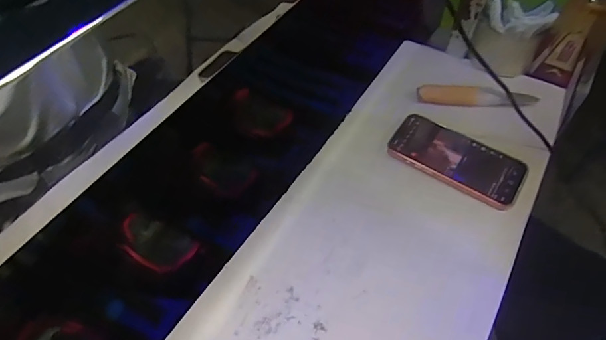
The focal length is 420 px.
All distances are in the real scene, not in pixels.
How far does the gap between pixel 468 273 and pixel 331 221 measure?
0.532 feet

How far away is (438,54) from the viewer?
730 mm

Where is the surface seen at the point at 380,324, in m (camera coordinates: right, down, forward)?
(0.079, 0.158, 0.435)

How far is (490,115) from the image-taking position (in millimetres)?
630

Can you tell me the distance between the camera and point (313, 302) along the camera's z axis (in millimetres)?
448

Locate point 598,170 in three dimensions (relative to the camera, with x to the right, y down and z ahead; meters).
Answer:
(1.115, 0.001, 1.602)

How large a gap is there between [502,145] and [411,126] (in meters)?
0.12

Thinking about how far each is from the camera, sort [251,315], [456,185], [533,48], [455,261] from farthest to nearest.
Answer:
[533,48] > [456,185] > [455,261] > [251,315]

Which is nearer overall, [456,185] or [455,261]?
[455,261]

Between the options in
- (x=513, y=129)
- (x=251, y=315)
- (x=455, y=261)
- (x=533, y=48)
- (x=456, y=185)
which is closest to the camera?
(x=251, y=315)

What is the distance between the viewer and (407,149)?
561mm

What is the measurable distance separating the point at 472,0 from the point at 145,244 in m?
0.58

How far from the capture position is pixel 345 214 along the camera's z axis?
51.7 cm

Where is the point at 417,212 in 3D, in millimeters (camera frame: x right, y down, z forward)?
(141, 53, 523)

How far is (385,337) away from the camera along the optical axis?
16.79 inches

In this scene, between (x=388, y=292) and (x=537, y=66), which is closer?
(x=388, y=292)

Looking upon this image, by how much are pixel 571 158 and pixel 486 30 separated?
3.834ft

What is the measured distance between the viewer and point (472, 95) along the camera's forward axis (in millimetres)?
640

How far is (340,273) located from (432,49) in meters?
0.46

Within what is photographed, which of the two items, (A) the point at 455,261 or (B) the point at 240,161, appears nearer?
(A) the point at 455,261

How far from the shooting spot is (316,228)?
49.8cm

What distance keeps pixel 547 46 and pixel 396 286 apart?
48.1 centimetres

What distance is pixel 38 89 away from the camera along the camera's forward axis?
621 mm
